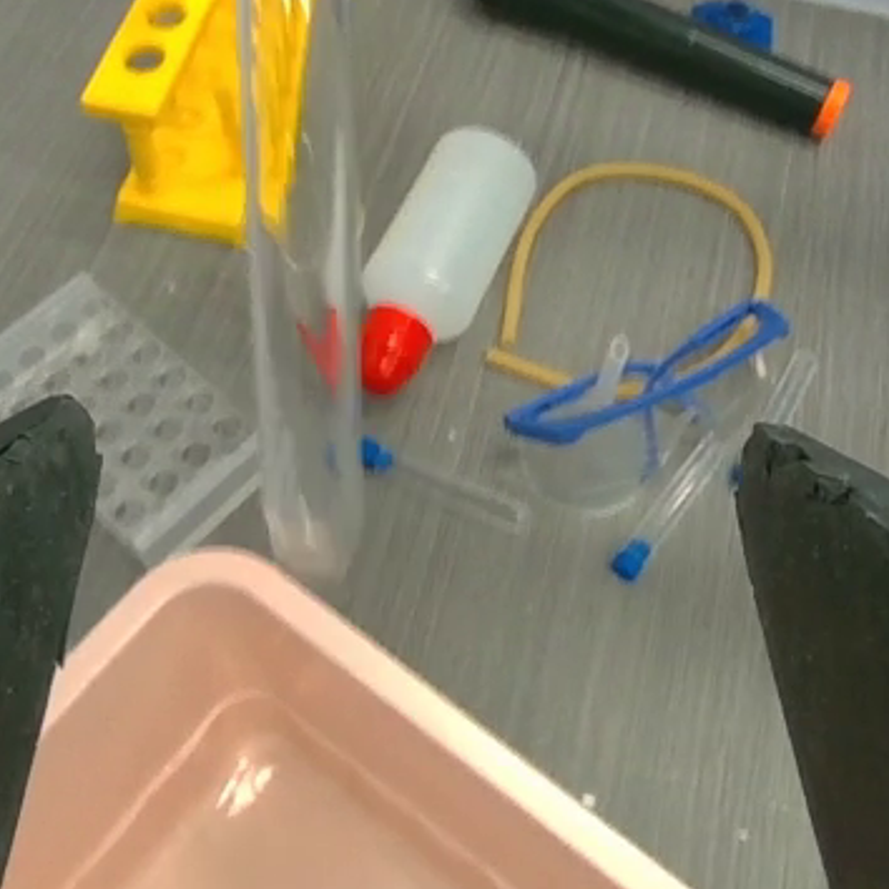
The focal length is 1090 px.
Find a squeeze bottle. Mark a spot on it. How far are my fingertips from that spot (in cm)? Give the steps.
Where the fingertips would meet: at (413, 440), depth ≈ 14.9 cm
Squeeze bottle: at (433, 264), depth ≈ 52.4 cm
Forward = object depth − fingertip depth = 52.4 − 14.9 = 37.5 cm
Right of the fingertips ≈ 0.1 cm
Down from the fingertips ≈ -3.8 cm
Straight-line distance = √(forward² + right² + down²) = √(37.5² + 0.1² + (-3.8)²) = 37.7 cm
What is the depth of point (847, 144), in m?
0.639
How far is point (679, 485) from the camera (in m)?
0.512
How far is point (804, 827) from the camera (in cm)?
43.5
